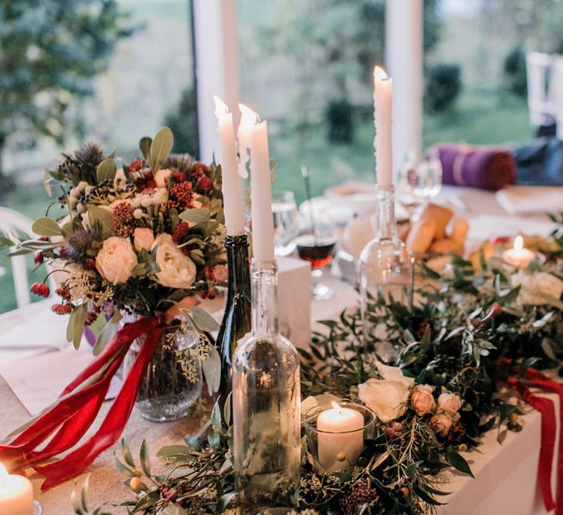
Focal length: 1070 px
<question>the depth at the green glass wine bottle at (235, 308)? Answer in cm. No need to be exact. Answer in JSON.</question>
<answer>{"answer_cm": 146}</answer>
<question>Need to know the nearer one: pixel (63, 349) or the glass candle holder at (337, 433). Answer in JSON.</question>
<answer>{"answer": "glass candle holder at (337, 433)"}</answer>
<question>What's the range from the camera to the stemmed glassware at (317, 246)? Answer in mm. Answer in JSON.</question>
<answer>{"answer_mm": 1983}</answer>
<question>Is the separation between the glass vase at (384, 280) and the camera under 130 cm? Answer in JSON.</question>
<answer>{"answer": false}</answer>
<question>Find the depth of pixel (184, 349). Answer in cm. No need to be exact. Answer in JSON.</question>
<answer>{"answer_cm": 152}</answer>
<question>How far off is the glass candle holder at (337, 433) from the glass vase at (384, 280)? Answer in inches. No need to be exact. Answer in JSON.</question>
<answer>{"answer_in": 17}</answer>
